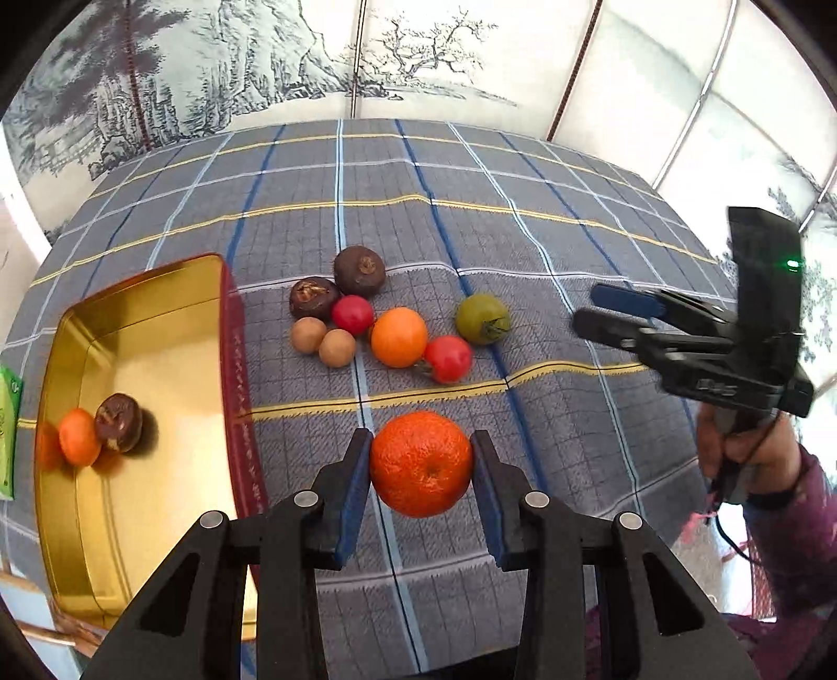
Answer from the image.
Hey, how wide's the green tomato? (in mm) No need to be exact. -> 40 millimetres
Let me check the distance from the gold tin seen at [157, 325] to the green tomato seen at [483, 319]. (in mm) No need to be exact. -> 259 millimetres
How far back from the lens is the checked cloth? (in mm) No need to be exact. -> 309 millimetres
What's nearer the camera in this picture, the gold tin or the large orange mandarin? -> The large orange mandarin
